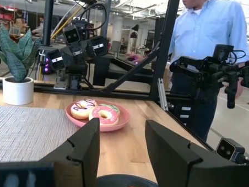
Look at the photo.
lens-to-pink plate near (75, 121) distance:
47 cm
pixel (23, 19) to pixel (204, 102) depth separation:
301 cm
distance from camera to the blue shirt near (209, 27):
98 cm
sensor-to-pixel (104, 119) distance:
50 cm
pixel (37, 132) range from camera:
42 cm
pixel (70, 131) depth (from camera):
44 cm
